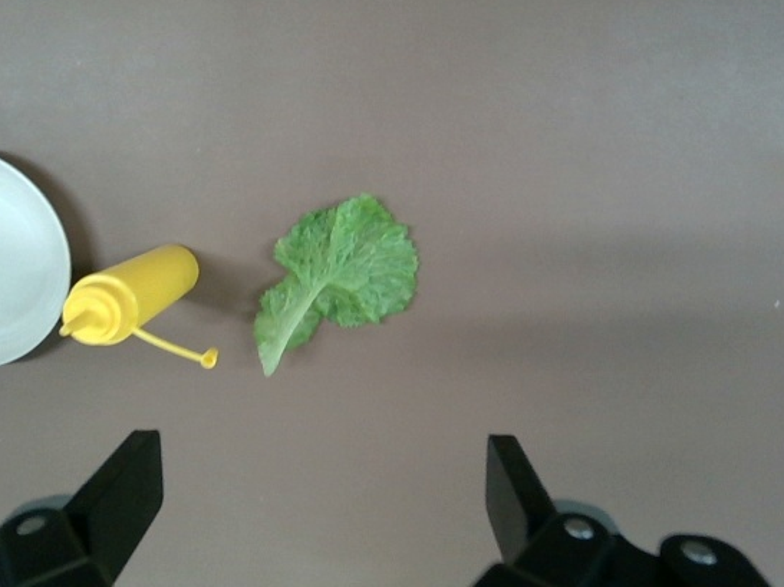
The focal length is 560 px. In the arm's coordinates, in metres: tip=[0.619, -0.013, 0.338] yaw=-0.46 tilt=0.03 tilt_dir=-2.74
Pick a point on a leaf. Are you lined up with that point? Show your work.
Leaf: at (351, 260)
Spot straight below the gripper: (357, 262)
Error right in the image ≈ -0.005 m
Error up in the image ≈ 0.002 m
Image right, in the arm's axes = (cos(yaw), sin(yaw)) = (cos(-0.46), sin(-0.46)) = (0.896, -0.444)
Image up, in the arm's axes = (-sin(yaw), cos(yaw)) = (0.444, 0.896)
Move = error right × image right + error up × image up = -0.005 × (0.896, -0.444) + 0.002 × (0.444, 0.896) = (-0.004, 0.004) m
Goal = tip + move = (0.619, -0.013) + (-0.004, 0.004) = (0.615, -0.009) m
Distance to move = √((-0.004)² + 0.004²) = 0.006 m
Lined up (within 0.02 m)? 0.006 < 0.02, so yes
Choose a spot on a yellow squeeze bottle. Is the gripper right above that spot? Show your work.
Yellow squeeze bottle: at (108, 307)
Spot straight below the gripper: (357, 262)
Error right in the image ≈ -0.155 m
Error up in the image ≈ -0.004 m
Image right, in the arm's axes = (cos(yaw), sin(yaw)) = (cos(-0.46), sin(-0.46)) = (0.896, -0.444)
Image up, in the arm's axes = (-sin(yaw), cos(yaw)) = (0.444, 0.896)
Move = error right × image right + error up × image up = -0.155 × (0.896, -0.444) + (-0.004) × (0.444, 0.896) = (-0.141, 0.065) m
Goal = tip + move = (0.619, -0.013) + (-0.141, 0.065) = (0.478, 0.052) m
Distance to move = √((-0.141)² + 0.065²) = 0.155 m
Lined up (within 0.02 m)? 0.155 ≥ 0.02, so no
